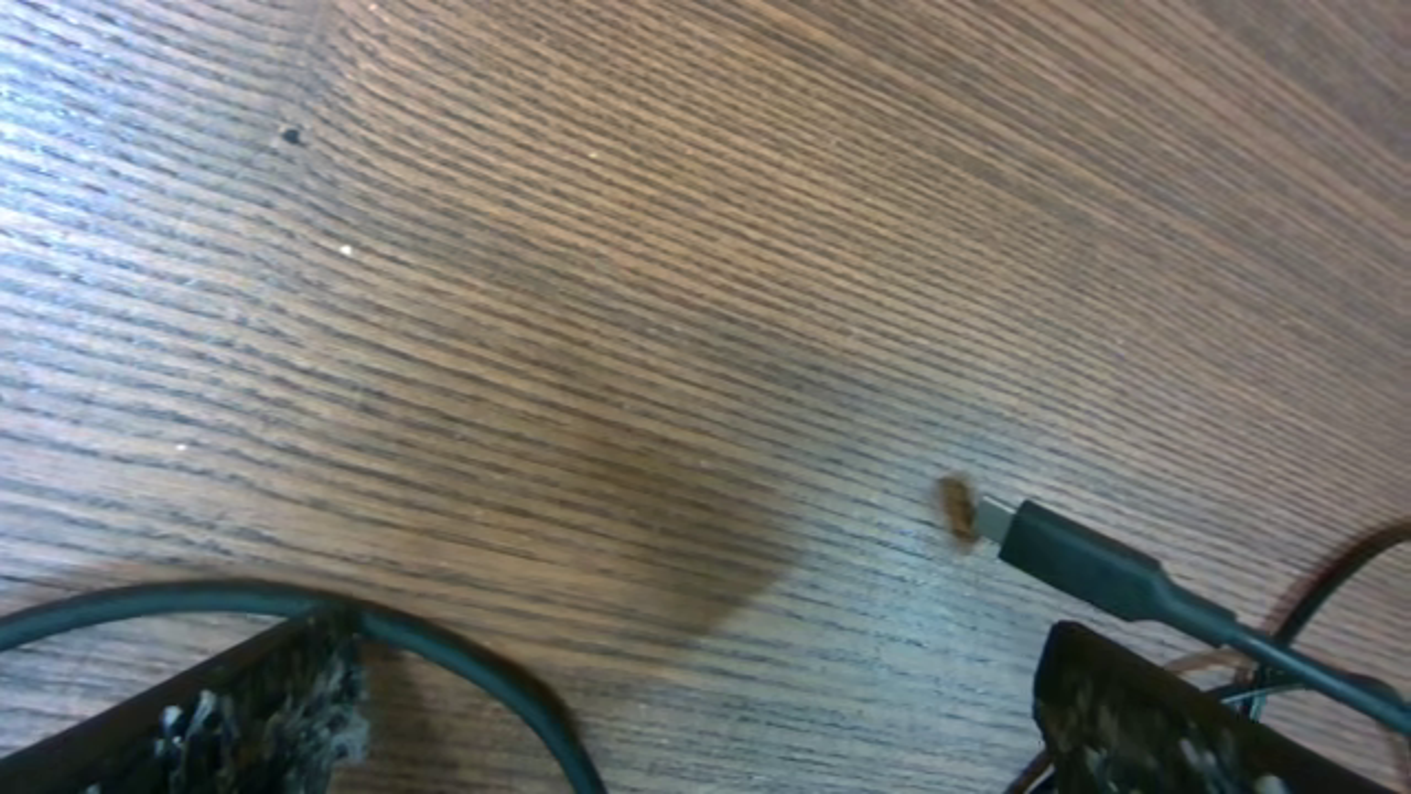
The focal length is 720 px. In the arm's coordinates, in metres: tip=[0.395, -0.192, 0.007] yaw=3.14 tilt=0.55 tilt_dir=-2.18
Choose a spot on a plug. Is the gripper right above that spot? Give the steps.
Plug: at (1083, 561)
Where the gripper would land: (659, 609)
Offset right in the image ≈ 0.067 m
Offset up in the image ≈ 0.008 m
Image right, in the arm's axes = (cos(yaw), sin(yaw)) = (cos(3.14), sin(3.14)) = (-1.000, 0.002)
Image up, in the arm's axes = (-sin(yaw), cos(yaw)) = (-0.002, -1.000)
Move = offset right × image right + offset up × image up = 0.067 × (-1.000, 0.002) + 0.008 × (-0.002, -1.000) = (-0.067, -0.008) m
New position = tip + move = (0.395, -0.192) + (-0.067, -0.008) = (0.328, -0.200) m
Distance to move = √((-0.067)² + (-0.008)²) = 0.067 m
Lined up (within 0.02 m)? 0.067 ≥ 0.02, so no
